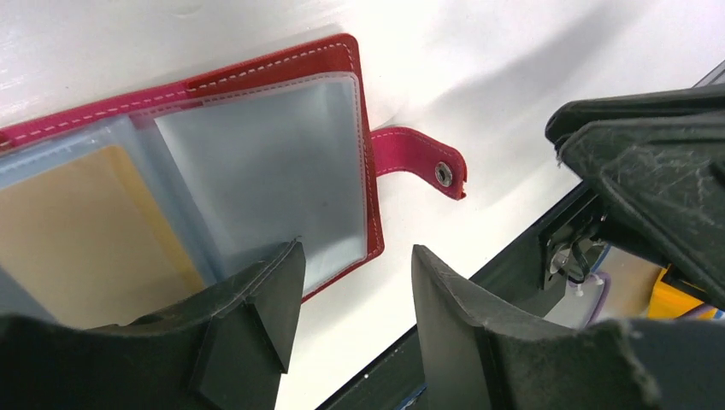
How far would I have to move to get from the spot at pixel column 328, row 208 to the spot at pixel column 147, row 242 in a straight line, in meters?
It's about 0.07 meters.

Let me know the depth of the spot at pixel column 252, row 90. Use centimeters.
Close to 12 centimeters.

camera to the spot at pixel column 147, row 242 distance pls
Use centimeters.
About 11 centimeters.

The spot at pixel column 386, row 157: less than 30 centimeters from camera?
yes

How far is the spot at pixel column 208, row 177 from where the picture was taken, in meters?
The spot at pixel column 208, row 177 sits about 0.12 meters away.

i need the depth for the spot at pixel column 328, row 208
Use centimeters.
15 centimeters or so.

